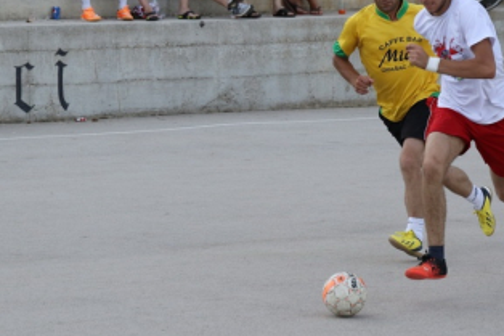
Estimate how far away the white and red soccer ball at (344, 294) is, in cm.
699.2
